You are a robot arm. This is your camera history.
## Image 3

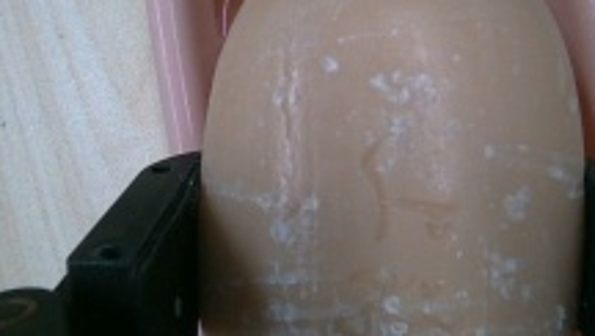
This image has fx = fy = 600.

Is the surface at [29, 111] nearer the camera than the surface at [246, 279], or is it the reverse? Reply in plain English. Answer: Should be the surface at [246, 279].
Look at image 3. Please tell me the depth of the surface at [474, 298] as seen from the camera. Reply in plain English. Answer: That's 0.070 m.
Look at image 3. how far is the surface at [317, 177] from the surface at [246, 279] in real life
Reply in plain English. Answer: Estimated: 0.016 m.
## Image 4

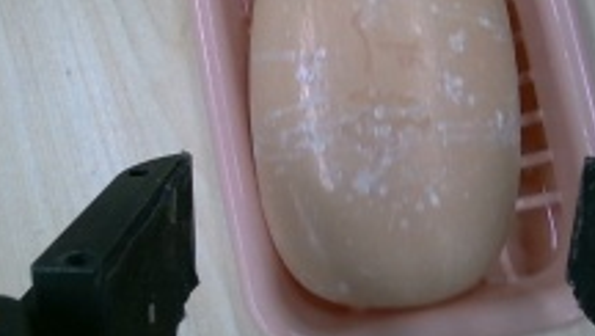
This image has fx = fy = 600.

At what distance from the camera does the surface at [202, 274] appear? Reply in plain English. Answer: It's 0.167 m away.
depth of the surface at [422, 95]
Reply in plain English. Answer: Close to 0.119 m.
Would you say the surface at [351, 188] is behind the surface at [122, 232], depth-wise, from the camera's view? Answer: Yes.
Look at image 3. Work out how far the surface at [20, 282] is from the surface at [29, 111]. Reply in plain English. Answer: Around 0.042 m, point to point.
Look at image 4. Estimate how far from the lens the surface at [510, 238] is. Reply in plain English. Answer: Looks like 0.140 m.
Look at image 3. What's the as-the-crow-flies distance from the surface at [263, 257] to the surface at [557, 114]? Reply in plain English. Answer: Roughly 0.042 m.
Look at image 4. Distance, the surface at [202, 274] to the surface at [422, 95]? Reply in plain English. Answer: Looks like 0.083 m.
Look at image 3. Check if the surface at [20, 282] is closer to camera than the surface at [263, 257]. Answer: No.
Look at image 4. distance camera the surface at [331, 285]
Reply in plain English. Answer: Somewhere near 0.128 m.
